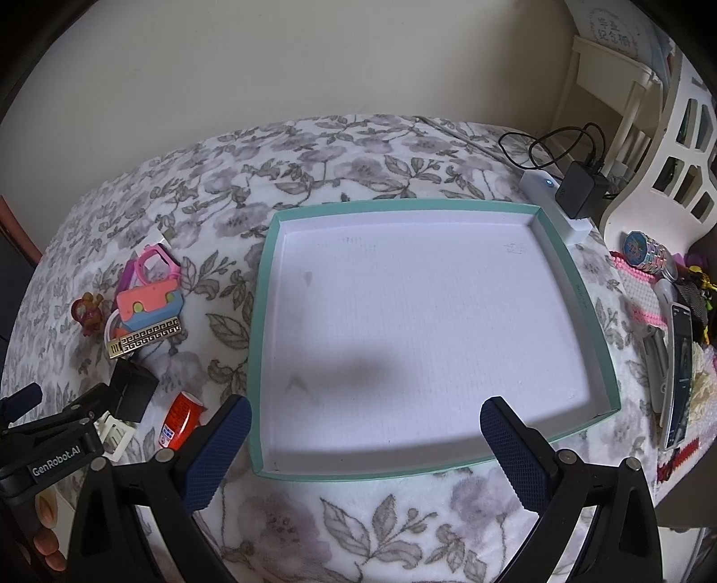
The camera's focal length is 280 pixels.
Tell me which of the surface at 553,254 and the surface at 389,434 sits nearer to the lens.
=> the surface at 389,434
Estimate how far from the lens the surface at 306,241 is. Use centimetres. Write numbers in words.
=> twenty-six centimetres
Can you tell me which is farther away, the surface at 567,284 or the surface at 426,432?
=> the surface at 567,284
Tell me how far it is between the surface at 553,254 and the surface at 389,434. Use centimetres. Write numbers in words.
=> twenty-four centimetres
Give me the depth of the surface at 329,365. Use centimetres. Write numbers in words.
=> twenty-one centimetres
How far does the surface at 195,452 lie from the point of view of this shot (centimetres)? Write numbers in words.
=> seven centimetres
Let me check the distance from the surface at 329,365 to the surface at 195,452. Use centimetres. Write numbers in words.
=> fourteen centimetres
